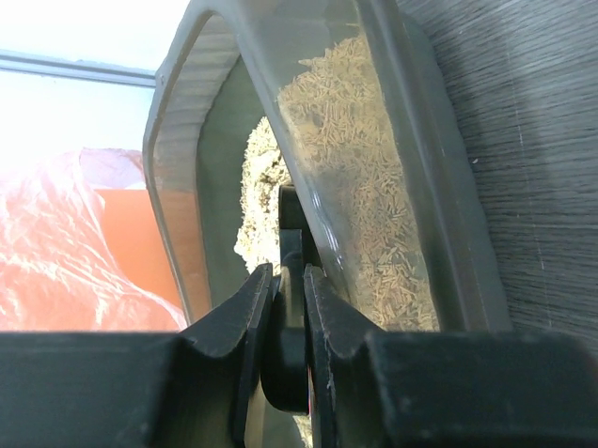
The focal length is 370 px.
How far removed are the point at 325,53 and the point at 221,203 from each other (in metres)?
0.235

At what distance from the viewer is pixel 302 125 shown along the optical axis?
0.432ft

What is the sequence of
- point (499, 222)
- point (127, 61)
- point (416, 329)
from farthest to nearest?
point (127, 61) → point (499, 222) → point (416, 329)

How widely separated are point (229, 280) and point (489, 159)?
242 millimetres

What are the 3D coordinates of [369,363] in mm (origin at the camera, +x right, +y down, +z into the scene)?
(7, 13, 35)

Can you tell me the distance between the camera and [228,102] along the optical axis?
11.91 inches

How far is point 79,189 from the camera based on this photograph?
1.036ft

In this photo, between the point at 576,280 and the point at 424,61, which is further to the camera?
the point at 424,61

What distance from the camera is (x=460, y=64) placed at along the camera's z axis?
18.5 centimetres

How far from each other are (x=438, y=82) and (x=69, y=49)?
2.382 ft

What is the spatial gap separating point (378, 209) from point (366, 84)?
50 mm

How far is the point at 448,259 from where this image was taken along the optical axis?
0.125 meters

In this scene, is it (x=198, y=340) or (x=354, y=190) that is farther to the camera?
(x=354, y=190)

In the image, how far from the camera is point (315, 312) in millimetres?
94

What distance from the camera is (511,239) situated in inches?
6.68

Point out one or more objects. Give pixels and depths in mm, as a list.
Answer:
- handle (291, 243): 194 mm

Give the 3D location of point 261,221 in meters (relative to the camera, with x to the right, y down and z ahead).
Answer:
(-0.032, -0.002, 0.321)

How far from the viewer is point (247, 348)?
0.236ft
